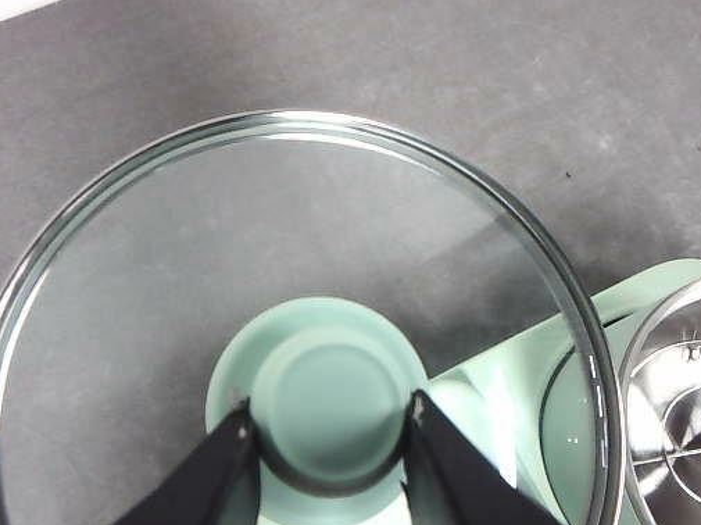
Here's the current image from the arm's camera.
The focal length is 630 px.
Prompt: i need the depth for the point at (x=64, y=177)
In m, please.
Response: The point at (x=64, y=177) sits about 0.432 metres away.

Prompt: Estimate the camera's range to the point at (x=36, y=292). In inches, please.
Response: The depth is 6.1 inches.

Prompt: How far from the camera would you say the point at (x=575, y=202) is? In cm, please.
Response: Maybe 45.6 centimetres.

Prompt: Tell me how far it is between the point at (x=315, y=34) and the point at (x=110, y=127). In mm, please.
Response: Estimated: 169 millimetres.

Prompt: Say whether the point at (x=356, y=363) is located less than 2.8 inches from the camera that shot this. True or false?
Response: false

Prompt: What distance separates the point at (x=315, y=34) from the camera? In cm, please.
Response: It's 48.4 centimetres away.

